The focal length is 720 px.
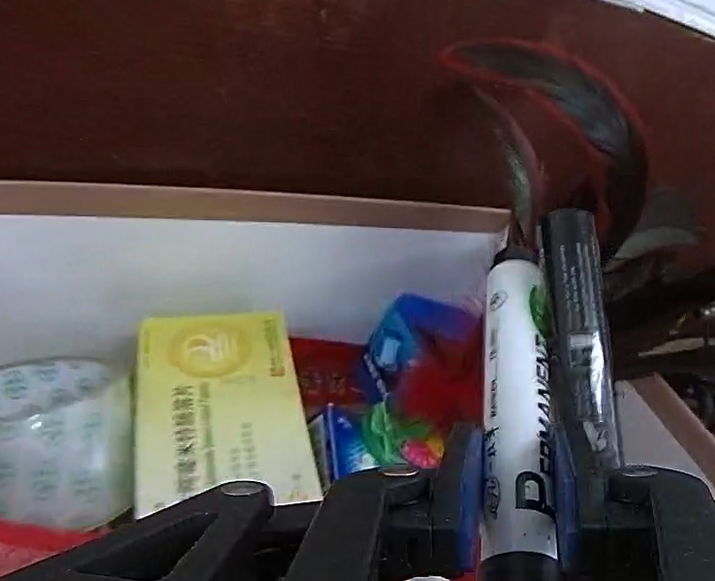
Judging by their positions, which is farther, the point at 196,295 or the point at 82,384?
the point at 196,295

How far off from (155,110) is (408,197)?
0.139 meters

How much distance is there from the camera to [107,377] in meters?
0.277

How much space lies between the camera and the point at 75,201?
28.5 centimetres

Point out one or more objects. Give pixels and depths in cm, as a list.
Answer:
- open cardboard box [0, 239]: 27.8 cm
- yellow packet [223, 413]: 27.8 cm
- white permanent marker [515, 384]: 15.4 cm
- dark brown headboard [145, 25]: 26.5 cm
- tape roll [19, 442]: 23.1 cm

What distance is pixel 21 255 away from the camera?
0.285 metres

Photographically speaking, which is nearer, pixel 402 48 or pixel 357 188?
pixel 402 48

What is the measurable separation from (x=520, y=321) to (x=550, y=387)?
2.4cm

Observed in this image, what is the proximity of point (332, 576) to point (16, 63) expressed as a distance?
248 mm

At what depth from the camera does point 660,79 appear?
390 millimetres

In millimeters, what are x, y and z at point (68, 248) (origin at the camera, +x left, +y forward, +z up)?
(125, 294, 16)

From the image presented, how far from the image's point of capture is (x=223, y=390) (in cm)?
28.9

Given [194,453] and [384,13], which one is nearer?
[194,453]

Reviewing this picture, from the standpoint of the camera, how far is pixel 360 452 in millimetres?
307

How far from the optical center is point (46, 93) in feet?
0.863

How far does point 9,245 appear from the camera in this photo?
281mm

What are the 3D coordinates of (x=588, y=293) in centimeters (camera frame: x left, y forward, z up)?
(-5.1, 15.5, -0.1)

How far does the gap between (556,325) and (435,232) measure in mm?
215
